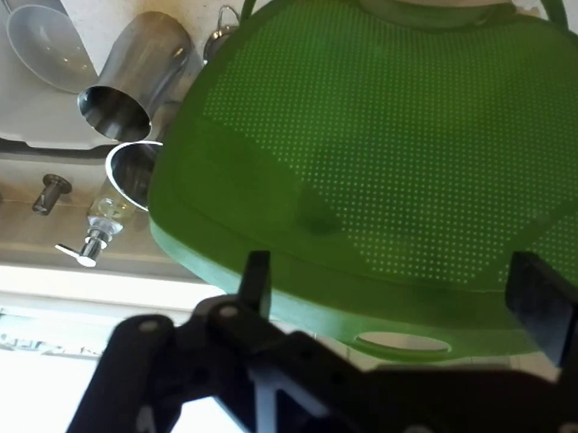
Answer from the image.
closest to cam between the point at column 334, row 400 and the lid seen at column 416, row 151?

point at column 334, row 400

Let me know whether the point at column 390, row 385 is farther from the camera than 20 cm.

No

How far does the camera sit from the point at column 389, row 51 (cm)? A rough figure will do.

25

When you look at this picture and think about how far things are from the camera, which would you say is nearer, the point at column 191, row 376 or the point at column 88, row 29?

point at column 191, row 376

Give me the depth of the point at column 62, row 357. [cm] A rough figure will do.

84

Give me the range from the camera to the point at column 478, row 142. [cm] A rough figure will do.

22

